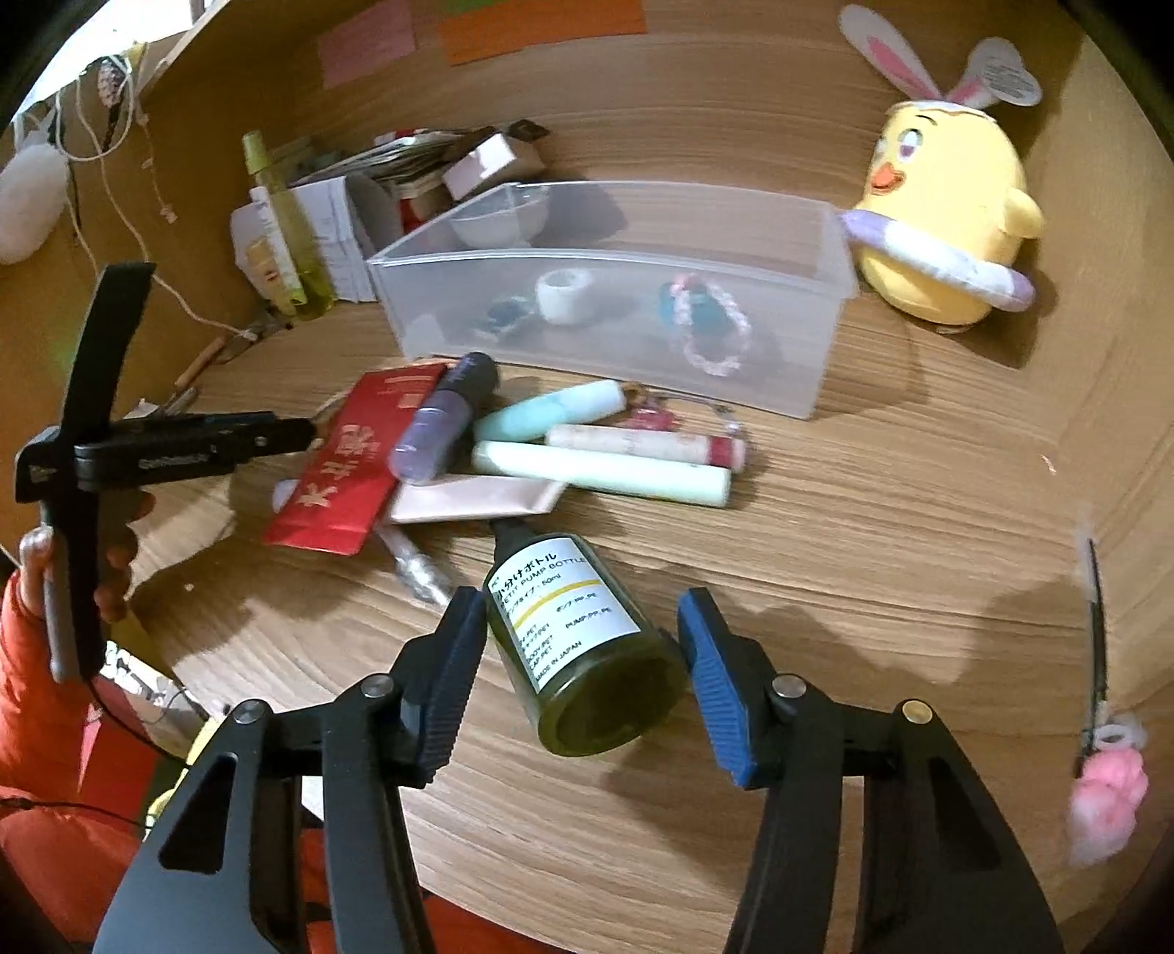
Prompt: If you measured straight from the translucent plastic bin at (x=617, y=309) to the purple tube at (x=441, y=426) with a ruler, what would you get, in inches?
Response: 3.8

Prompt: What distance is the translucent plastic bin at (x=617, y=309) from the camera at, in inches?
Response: 7.8

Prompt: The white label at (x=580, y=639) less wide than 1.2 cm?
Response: no

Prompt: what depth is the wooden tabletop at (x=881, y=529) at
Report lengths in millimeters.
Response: 155

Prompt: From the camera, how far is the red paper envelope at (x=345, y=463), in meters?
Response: 0.186

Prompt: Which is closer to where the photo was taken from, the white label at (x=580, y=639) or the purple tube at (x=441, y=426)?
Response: white label

